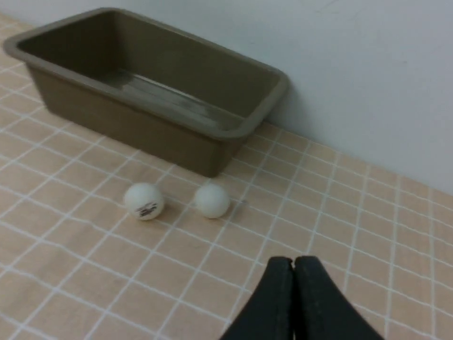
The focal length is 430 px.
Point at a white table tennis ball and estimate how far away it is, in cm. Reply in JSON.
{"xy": [143, 198], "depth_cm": 43.6}
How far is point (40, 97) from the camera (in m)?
0.543
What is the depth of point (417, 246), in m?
0.536
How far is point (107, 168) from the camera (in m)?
0.506
